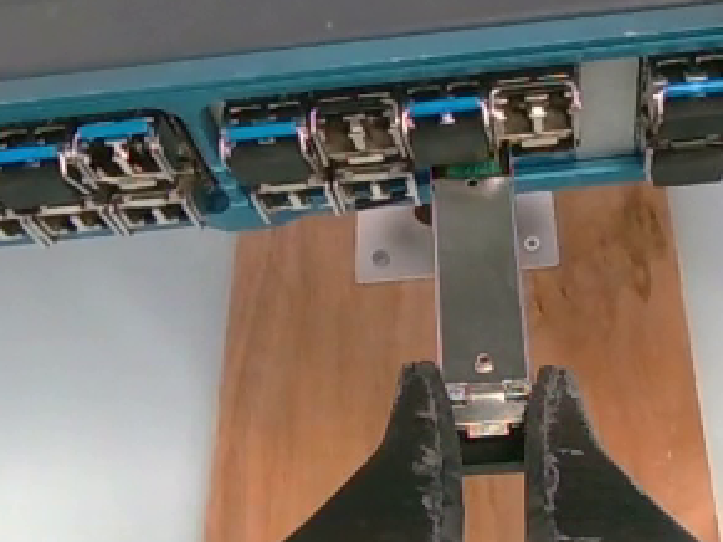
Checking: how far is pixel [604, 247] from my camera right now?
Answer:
18.1 in.
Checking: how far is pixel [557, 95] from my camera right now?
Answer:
5.9 in.
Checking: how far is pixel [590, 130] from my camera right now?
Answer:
6.5 in.
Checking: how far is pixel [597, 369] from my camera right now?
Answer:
16.9 in.
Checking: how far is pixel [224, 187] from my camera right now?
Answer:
6.9 in.
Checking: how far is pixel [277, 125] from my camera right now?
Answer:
6.0 in.
